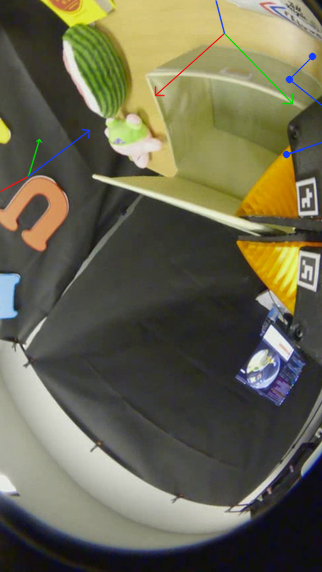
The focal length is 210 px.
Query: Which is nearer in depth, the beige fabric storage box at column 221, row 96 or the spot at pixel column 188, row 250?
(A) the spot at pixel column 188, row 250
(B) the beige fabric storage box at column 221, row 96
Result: B
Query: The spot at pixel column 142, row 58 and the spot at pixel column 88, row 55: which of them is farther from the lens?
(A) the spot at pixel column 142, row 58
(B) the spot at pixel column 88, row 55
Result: A
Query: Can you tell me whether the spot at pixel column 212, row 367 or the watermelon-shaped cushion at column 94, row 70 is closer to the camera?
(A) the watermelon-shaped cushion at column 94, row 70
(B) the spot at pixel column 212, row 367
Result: A
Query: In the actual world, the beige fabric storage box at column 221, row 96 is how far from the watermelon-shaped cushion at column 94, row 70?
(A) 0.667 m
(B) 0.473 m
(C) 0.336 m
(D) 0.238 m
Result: C
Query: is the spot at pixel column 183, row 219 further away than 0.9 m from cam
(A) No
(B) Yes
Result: B
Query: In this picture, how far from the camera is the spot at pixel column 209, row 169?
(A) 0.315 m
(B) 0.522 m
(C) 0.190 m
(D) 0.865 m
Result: A
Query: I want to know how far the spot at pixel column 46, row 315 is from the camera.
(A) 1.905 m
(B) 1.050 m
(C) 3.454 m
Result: B
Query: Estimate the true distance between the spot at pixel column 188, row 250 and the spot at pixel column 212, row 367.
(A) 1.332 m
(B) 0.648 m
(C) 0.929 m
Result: B
